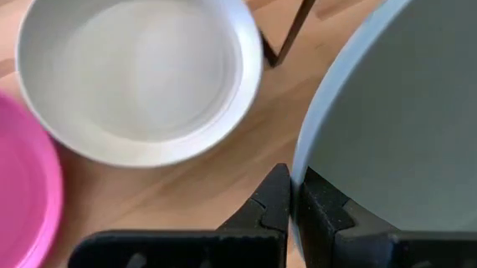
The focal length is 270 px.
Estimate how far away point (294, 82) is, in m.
0.28
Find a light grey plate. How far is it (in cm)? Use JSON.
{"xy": [137, 68], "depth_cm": 24.9}
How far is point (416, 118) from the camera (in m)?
0.12
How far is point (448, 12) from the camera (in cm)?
9.6
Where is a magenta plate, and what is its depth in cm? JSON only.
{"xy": [20, 195], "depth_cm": 21.5}
